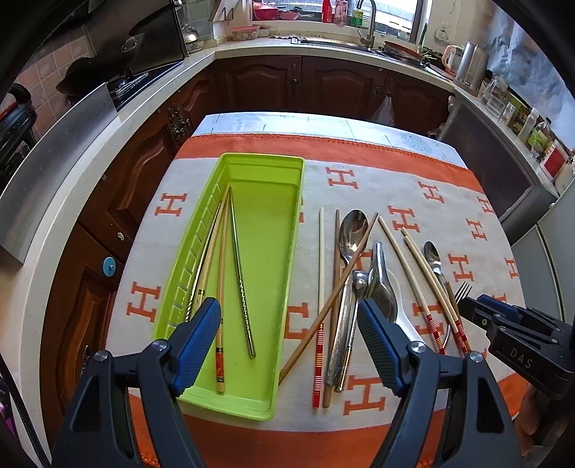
(1) depth from camera for the green tray @ (252,400)
A rough figure will do. Don't use digits.
Solution: one hundred seventy-six millimetres
(2) Please determine how far apart the green tray @ (252,400) and the surface at (311,66) are. A rough figure will do. Don't use digits.
Solution: one thousand one millimetres
(3) distance camera the surface at (164,168)
A rough figure will do. Don't use digits.
Solution: four hundred ninety-four millimetres
(4) between the surface at (224,84) and the surface at (373,128) which is further from camera
Solution: the surface at (224,84)
(5) Would you say the surface at (448,270) or the surface at (311,66) is farther from the camera?
Solution: the surface at (311,66)
(6) Report the depth value at the surface at (115,229). A rough figure will do. Don't use digits.
Solution: three hundred thirty-three millimetres
(7) Depth estimate for the surface at (306,308), please. A rough figure will do. Don't use digits.
Solution: two hundred twenty-nine millimetres
